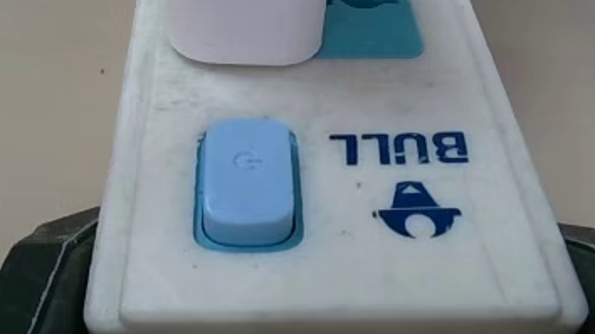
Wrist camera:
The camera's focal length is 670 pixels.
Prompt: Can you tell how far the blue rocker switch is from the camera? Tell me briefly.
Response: Somewhere near 3.1 inches.

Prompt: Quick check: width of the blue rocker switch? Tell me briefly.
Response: About 0.5 inches, judging by the image.

